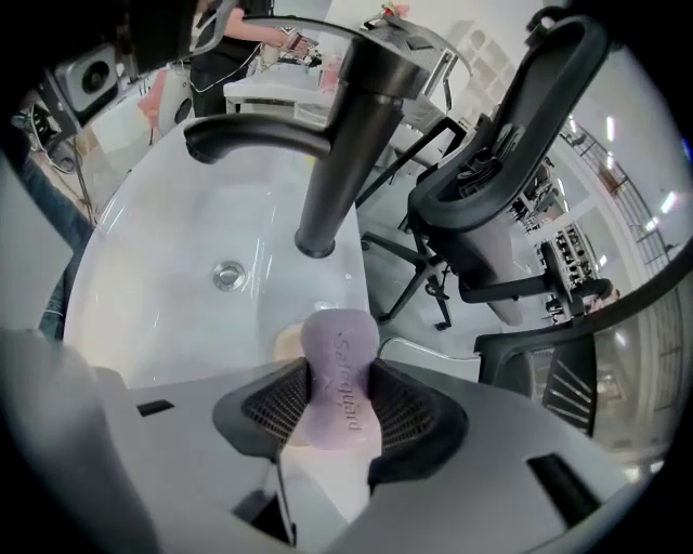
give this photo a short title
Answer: gripper holding a purple soap bar
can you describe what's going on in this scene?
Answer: a gripper with dark textured fingers is holding a light purple bar of soap near a white sink with a black faucet. behind it there's a black office chair, and someone is standing by a table in a bright, busy indoor space.
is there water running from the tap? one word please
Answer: no
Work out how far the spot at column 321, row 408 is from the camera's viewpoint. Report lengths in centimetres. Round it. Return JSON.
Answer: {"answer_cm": 9}
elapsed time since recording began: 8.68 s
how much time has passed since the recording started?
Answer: 8.68 seconds have passed since the recording began.
